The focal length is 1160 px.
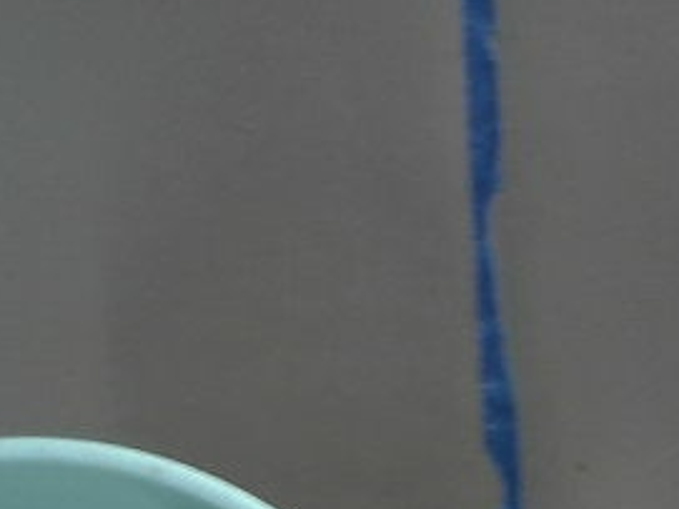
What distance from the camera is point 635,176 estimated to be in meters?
0.301

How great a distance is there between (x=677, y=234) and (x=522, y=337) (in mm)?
49

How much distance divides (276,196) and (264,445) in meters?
0.073

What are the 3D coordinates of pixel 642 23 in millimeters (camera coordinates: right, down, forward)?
(81, -61, 307)

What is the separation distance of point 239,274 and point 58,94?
94 millimetres

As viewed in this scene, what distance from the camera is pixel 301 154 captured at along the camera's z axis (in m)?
0.346

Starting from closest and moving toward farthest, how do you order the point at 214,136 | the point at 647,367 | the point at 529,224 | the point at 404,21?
the point at 647,367
the point at 529,224
the point at 404,21
the point at 214,136

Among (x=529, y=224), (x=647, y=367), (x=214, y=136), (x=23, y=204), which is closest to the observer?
(x=647, y=367)

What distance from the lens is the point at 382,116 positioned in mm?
337

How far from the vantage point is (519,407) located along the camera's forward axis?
30.4 centimetres

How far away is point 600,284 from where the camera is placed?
0.300m

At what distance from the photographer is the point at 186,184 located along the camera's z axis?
36.3 centimetres

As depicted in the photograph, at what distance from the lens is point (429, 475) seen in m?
0.312

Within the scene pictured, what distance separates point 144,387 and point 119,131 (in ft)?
0.271

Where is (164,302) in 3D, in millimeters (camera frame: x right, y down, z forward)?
(-53, 15, 359)

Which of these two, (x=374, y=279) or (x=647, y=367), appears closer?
(x=647, y=367)

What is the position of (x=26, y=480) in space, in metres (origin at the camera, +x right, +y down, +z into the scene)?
(-0.048, 0.035, 0.182)

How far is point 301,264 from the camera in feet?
1.116

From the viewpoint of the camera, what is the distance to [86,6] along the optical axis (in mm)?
391

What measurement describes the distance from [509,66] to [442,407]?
0.316 feet

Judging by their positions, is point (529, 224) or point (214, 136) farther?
point (214, 136)

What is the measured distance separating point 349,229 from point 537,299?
6.0 centimetres

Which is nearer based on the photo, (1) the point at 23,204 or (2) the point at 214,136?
(2) the point at 214,136
